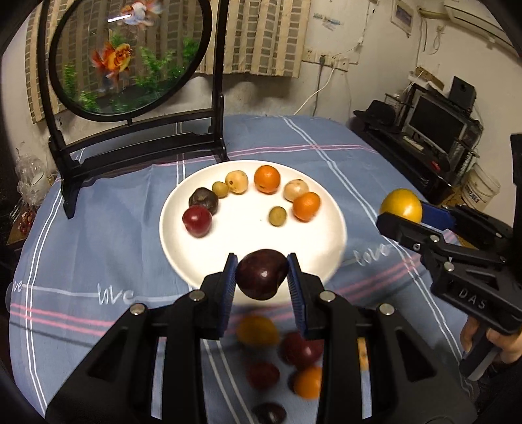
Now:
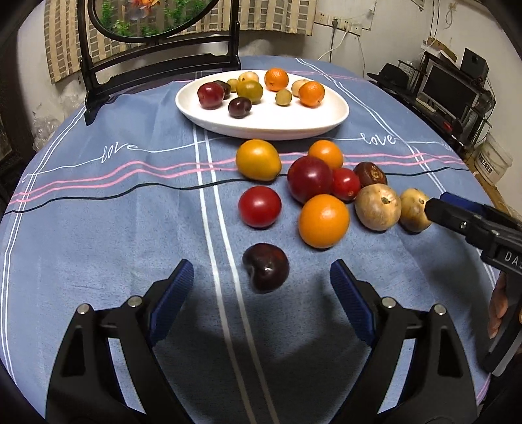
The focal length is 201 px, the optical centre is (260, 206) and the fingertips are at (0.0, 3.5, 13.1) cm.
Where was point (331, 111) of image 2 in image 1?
[328, 227]
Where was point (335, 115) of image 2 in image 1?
[331, 235]
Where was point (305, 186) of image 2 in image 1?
[300, 360]
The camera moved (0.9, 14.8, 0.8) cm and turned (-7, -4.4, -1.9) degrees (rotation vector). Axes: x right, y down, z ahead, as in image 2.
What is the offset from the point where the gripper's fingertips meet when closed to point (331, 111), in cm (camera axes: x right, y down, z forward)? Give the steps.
Same point in image 1: (328, 227)
Lens distortion: too large to triangulate
Estimated depth ≈ 27.3 cm
Right of the camera ≈ 11.1 cm
Down from the camera ≈ -14.9 cm
From the fingertips = (right, down, depth) - fingertips = (11.1, -14.9, 27.3) - (0.0, 3.5, 13.1) = (11.1, -18.4, 14.2) cm
Would closing now pinch that exact spot? no
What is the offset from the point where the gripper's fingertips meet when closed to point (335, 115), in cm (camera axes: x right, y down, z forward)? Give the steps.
Same point in image 1: (331, 235)
Lens distortion: too large to triangulate
Estimated depth ≈ 25.5 cm
Right of the camera ≈ 10.9 cm
Down from the camera ≈ -13.2 cm
From the fingertips = (right, down, depth) - fingertips = (10.9, -13.2, 25.5) - (0.0, 3.5, 13.1) = (10.9, -16.7, 12.4) cm
Would closing now pinch that exact spot? no
